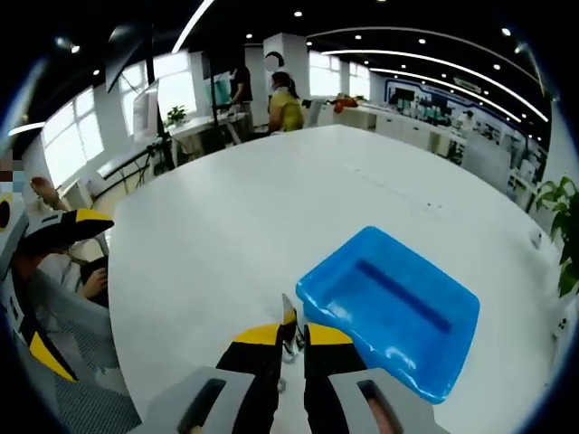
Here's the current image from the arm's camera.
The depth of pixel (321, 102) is 1539 mm.
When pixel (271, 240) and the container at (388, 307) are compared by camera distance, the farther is pixel (271, 240).
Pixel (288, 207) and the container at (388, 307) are 232 mm apart.
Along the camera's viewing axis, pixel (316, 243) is 270 mm out.
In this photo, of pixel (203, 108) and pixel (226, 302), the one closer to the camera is pixel (226, 302).
